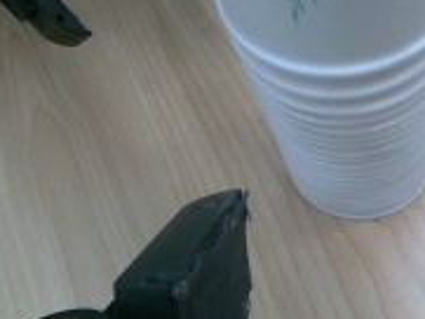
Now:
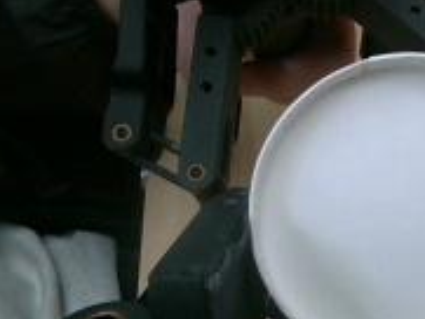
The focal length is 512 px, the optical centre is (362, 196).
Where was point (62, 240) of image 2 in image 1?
out of view
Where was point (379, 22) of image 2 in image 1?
out of view
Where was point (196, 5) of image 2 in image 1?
out of view
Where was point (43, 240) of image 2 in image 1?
out of view
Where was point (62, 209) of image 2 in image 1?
out of view
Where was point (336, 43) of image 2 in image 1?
out of view
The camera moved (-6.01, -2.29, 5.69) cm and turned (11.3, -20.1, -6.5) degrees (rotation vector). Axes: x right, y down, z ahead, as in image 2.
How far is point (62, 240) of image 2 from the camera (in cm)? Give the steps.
Match in image 1: out of view, so can't triangulate
Depth ≈ 35.2 cm
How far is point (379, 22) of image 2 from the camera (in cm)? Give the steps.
Match in image 1: out of view, so can't triangulate
Depth ≈ 15.6 cm
